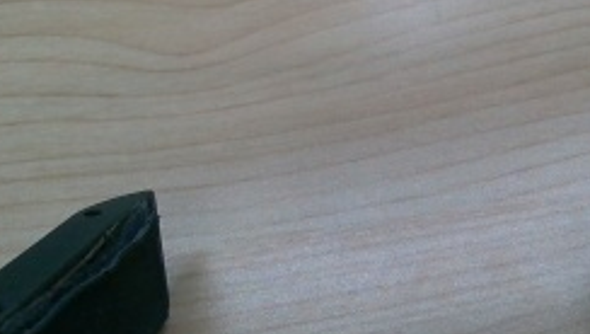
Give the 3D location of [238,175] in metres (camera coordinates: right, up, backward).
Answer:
(-0.011, -0.002, -0.112)

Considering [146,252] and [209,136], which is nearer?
[146,252]

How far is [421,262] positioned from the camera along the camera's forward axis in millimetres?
98

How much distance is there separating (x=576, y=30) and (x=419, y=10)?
3.8cm

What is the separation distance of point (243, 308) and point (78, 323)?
0.117 feet

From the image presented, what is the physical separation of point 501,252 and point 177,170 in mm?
68

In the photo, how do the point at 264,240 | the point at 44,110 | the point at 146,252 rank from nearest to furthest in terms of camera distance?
1. the point at 146,252
2. the point at 264,240
3. the point at 44,110

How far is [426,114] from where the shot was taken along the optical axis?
0.373 feet

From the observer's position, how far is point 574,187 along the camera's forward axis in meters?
0.101

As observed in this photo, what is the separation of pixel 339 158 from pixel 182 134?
35mm

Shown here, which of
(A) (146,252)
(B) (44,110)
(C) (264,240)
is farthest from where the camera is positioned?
(B) (44,110)

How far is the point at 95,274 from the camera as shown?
7.1 cm

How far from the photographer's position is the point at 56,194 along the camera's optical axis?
11.4 centimetres

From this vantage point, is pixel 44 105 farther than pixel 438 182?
Yes

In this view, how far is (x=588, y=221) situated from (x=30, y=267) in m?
0.095

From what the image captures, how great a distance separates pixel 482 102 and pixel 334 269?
5.0 centimetres

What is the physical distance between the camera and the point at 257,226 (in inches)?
4.16

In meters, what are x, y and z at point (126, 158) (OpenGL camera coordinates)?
(-0.035, 0.002, -0.117)

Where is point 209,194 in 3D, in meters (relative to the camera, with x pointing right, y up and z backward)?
(-0.017, -0.006, -0.110)

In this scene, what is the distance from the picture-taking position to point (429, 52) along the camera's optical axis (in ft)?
0.400

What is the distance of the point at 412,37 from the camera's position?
0.124 m

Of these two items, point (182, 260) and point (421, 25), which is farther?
point (421, 25)

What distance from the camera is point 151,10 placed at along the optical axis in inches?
5.40
